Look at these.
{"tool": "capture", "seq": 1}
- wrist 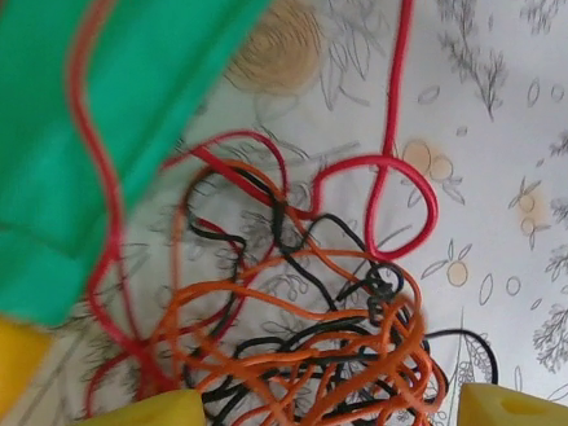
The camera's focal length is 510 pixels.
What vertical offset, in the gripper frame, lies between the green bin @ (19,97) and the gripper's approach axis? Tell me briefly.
Around 43 mm up, I think.
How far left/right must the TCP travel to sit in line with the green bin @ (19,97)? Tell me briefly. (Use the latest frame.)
Should be 87 mm left.
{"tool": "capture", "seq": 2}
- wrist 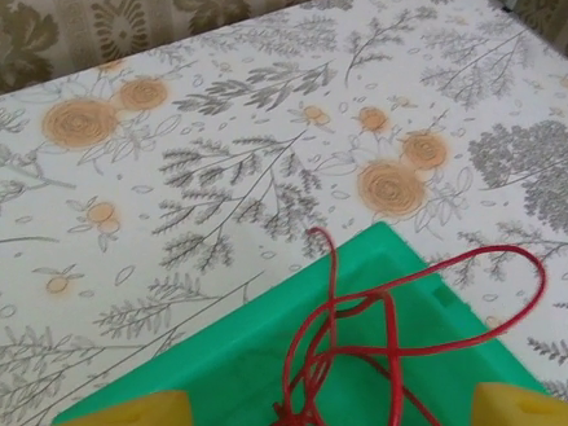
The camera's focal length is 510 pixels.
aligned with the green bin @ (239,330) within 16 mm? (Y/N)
N
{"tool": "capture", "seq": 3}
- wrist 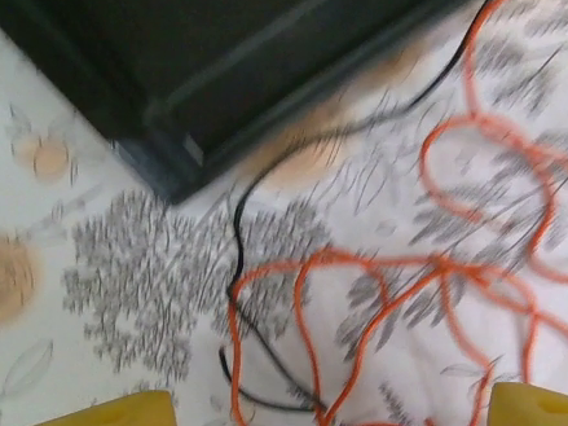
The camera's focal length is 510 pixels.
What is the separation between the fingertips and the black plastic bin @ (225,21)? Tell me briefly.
Looks like 131 mm.
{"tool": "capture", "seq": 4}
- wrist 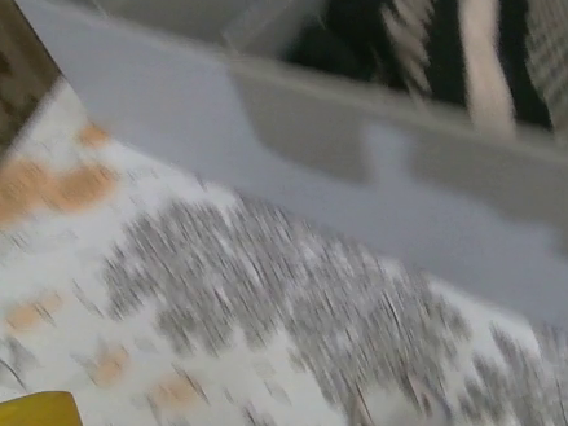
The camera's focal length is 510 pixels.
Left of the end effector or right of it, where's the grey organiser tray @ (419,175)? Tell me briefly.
The answer is right.
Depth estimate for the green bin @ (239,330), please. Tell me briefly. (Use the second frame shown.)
About 149 mm from the camera.
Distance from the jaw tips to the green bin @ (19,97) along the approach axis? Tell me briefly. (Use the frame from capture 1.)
74 mm in the pointing direction.
